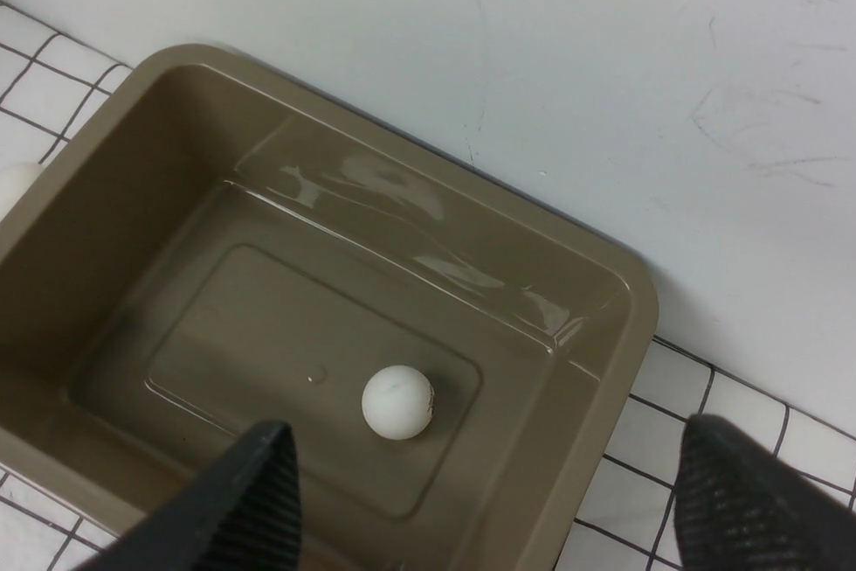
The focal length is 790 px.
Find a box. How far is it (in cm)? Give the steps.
Pixel: (61, 230)
Endpoints: (11, 211), (585, 493)
Apparent size = √((585 - 11)² + (493 - 211)²) = 640 px
True size ≈ 30.6 cm
Depth = focal length · true size / apparent size = 790 · 30.6 / 640 = 37.8 cm
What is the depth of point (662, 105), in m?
0.32
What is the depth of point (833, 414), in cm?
46.4
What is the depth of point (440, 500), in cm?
44.5
